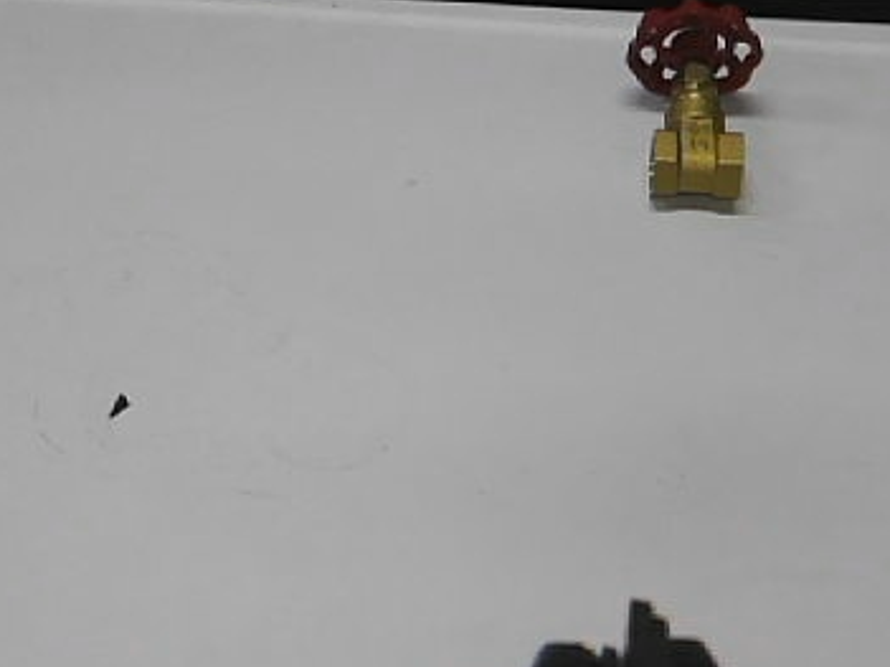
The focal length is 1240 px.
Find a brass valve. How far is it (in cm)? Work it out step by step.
Position in the image: (693, 51)
Endpoints: (690, 192), (697, 0)
Size in pixels = √((697 − 690)² + (192 − 0)²) = 192 px
True size ≈ 7.3 cm
Depth = focal length × true size / size in pixels = 1240 × 7.3 / 192 = 47.1 cm
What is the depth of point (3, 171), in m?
0.459
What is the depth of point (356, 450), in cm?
39.2
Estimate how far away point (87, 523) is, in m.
0.371
